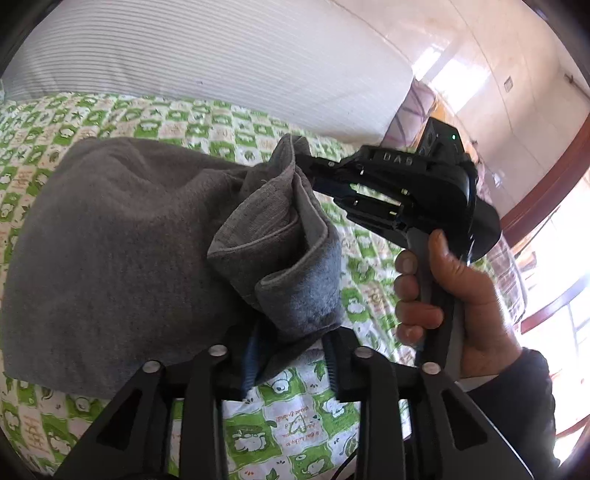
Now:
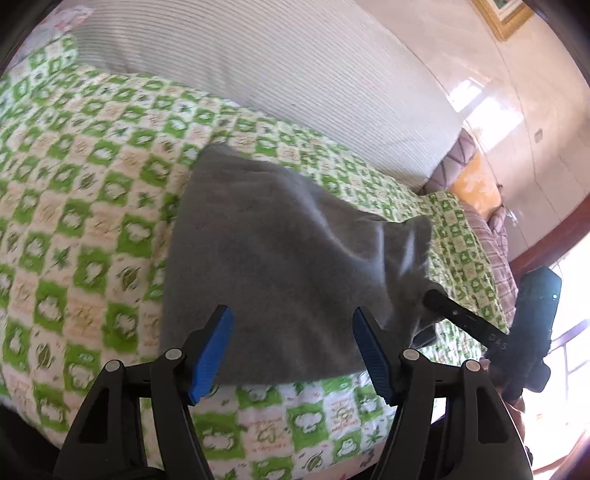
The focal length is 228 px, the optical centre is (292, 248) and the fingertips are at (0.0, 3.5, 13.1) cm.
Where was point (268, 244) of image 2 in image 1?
[55, 224]
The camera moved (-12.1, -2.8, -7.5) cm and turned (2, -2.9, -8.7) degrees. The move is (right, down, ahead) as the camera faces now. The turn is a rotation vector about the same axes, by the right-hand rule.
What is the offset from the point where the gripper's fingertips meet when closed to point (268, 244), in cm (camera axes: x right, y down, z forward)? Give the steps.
Same point in image 1: (55, 224)
Lens distortion: too large to triangulate
Depth by eye ~ 17.2 cm
Right of the camera = (x - centre x) * depth / focal length = (268 - 292) * 17.2 / 228 = -1.8 cm
Down from the camera = (y - centre y) * depth / focal length = (244 - 248) * 17.2 / 228 = -0.3 cm
Offset = (right, down, depth) - fingertips = (-1.8, -0.3, 17.2) - (0.0, 3.5, 13.1) = (-1.8, -3.8, 4.1) cm
Between the fingers? no
